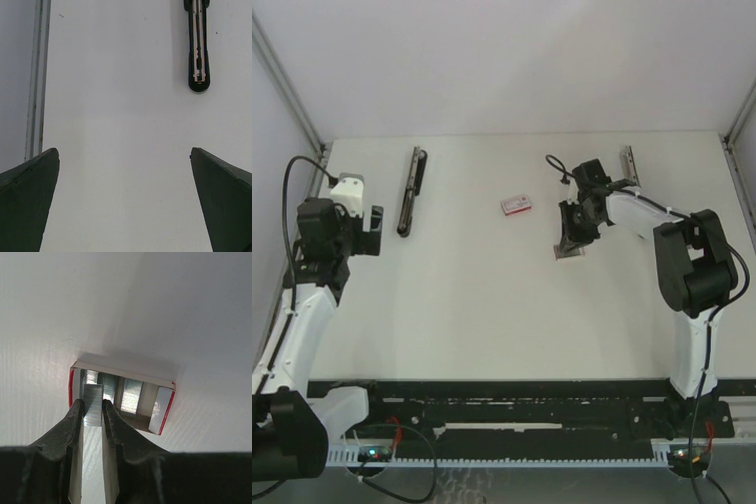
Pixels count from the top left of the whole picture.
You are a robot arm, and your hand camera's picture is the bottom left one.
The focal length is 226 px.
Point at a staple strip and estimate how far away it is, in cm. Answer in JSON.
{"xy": [93, 399], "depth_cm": 14.1}
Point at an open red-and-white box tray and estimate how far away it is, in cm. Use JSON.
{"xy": [124, 374], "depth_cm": 14.7}
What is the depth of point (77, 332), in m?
0.147
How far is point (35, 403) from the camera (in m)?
0.190
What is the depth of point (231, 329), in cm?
11.8
